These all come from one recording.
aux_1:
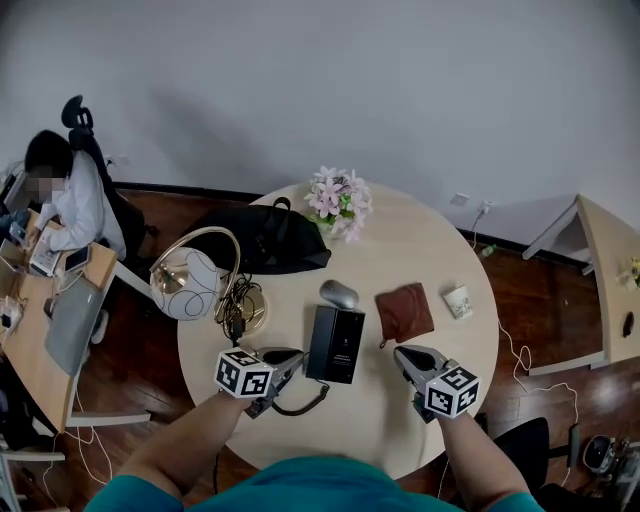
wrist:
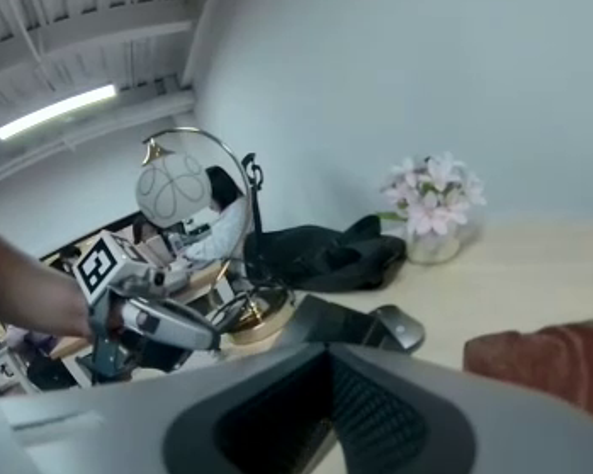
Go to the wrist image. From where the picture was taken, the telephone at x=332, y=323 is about 10 inches away.
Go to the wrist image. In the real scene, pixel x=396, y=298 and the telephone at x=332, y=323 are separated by 7 inches, point to point.
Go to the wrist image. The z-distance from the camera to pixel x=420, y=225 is 14 inches.
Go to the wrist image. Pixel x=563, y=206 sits 23 inches from the camera.
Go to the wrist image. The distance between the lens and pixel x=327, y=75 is 46 inches.
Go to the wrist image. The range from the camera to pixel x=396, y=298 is 15 inches.
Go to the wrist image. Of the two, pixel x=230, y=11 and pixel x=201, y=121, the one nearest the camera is pixel x=230, y=11.
